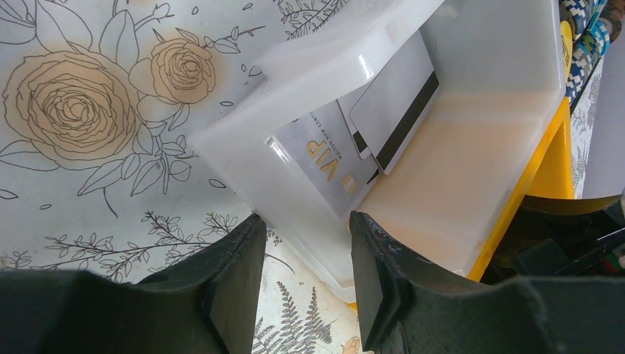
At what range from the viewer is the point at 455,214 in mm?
169

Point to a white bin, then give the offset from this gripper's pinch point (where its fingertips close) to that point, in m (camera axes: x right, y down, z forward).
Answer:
(324, 66), offset (0.005, -0.051, -0.060)

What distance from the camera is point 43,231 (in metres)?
0.112

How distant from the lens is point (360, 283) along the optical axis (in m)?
0.120

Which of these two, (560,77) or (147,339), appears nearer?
(147,339)

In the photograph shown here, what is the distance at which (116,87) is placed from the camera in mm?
118

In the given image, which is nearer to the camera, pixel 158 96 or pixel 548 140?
pixel 158 96

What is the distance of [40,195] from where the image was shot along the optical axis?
11.0 cm

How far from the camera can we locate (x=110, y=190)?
0.122 m

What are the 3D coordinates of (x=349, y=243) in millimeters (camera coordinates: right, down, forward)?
(16, 29, 145)

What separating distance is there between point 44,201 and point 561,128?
277mm

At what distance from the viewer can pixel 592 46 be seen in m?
0.276

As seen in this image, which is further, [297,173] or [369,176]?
[369,176]

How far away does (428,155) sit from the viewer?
0.673 ft

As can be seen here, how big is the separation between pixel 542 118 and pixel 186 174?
0.197 meters

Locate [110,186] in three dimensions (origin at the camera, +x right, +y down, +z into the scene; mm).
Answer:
(-79, 3, 122)

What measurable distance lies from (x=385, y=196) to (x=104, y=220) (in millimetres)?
149

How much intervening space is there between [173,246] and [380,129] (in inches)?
5.24
